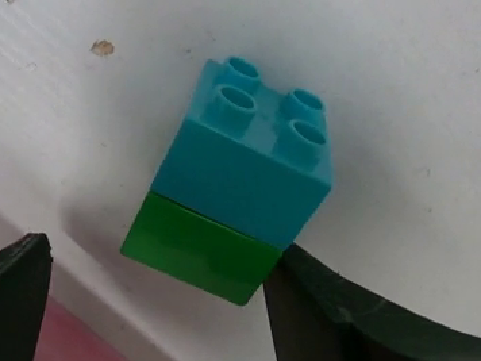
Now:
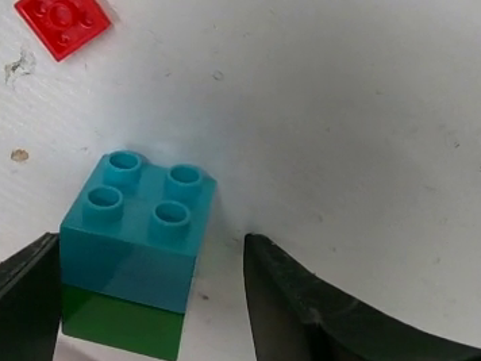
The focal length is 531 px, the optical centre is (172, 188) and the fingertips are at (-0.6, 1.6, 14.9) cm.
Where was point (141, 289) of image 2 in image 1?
[244, 211]
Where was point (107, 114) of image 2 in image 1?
[229, 12]
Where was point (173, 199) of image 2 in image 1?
[303, 120]
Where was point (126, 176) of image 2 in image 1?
[247, 84]
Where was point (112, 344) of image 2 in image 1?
[175, 273]
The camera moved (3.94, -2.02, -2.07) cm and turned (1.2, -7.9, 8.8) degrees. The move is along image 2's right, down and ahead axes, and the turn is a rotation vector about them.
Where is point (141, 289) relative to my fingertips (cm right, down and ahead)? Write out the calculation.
Same point in image 1: (244, 211)
Lens distortion: small
With the camera's turn undone = (244, 211) rotated by (-1.2, 7.9, -8.8) degrees = (324, 206)
Disparity in x = 324 - 141 = 183 px
Pixels from centre = 324 - 172 = 152 px
Depth = (focal length * move right - pixels from centre * move ahead) / disparity = (531 * 3.94 - 152 * (-2.07)) / 183 = (2092.14 - (-314.64)) / 183 = 2406.78 / 183 = 13.2 cm
Right of the camera = (x - centre x) * depth / focal length = (141 - 172) * 13.2 / 531 = -0.8 cm
Down from the camera = (y - centre y) * depth / focal length = (289 - 188) * 13.2 / 531 = 2.5 cm
From the fingertips = (right, down, depth) - fingertips = (-0.8, 2.5, 13.2) - (-0.6, 1.6, 14.9) = (-0.2, 0.9, -1.7) cm
Between the fingers? yes
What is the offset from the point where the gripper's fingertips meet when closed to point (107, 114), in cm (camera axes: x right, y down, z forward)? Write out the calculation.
Same point in image 1: (229, 12)
Lens distortion: small
With the camera's turn undone = (229, 12) rotated by (-1.2, 7.9, -8.8) degrees = (276, 8)
Disparity in x = 276 - 107 = 169 px
Pixels from centre = 276 - 172 = 104 px
Depth = (focal length * move right - pixels from centre * move ahead) / disparity = (531 * 3.94 - 104 * (-2.07)) / 169 = (2092.14 - (-215.28)) / 169 = 2307.42 / 169 = 13.7 cm
Right of the camera = (x - centre x) * depth / focal length = (107 - 172) * 13.7 / 531 = -1.7 cm
Down from the camera = (y - centre y) * depth / focal length = (114 - 188) * 13.7 / 531 = -1.9 cm
From the fingertips = (right, down, depth) - fingertips = (-1.7, -1.9, 13.7) - (-0.6, 1.6, 14.9) = (-1.1, -3.5, -1.2) cm
Between the fingers? no
